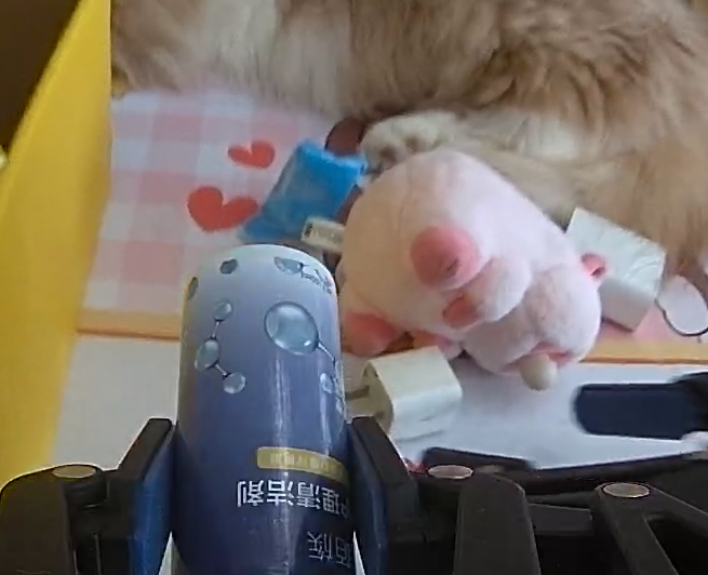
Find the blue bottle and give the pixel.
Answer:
(264, 426)

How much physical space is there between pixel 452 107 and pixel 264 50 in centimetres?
11.5

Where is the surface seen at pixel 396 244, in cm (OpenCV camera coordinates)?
(1.5, -1.5, 28.9)

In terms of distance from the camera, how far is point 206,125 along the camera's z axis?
423mm

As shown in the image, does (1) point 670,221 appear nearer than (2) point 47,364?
No

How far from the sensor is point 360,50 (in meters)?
0.422

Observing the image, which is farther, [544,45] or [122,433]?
[544,45]

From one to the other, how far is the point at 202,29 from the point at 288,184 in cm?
14.1

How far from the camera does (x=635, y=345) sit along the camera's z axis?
35.8 cm

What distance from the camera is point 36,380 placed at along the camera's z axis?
0.236m

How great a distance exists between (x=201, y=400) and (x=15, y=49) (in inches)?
9.31

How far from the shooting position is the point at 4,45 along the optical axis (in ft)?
0.996

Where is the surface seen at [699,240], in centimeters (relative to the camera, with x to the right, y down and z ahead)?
(18.9, -2.3, 41.1)

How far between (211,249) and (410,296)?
0.349 feet

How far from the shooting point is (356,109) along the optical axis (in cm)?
43.6

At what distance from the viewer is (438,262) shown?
10.85 inches

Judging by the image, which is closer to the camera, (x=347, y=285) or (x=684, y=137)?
(x=347, y=285)

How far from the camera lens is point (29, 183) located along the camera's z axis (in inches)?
8.16
